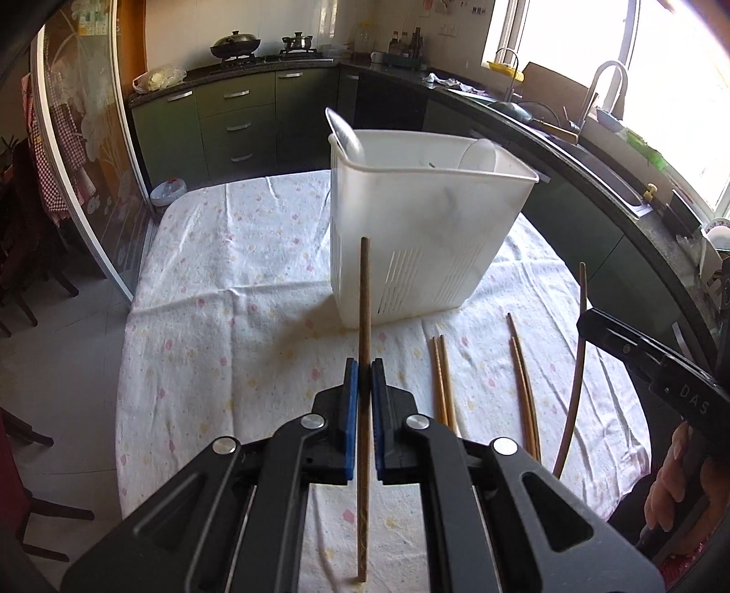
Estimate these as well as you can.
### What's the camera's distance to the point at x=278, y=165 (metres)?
1.705m

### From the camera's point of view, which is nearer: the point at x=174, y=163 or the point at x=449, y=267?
the point at x=449, y=267

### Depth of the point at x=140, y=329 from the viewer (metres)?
0.224m

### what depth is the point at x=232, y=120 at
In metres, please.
1.291m

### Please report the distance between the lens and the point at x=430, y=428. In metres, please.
0.077m

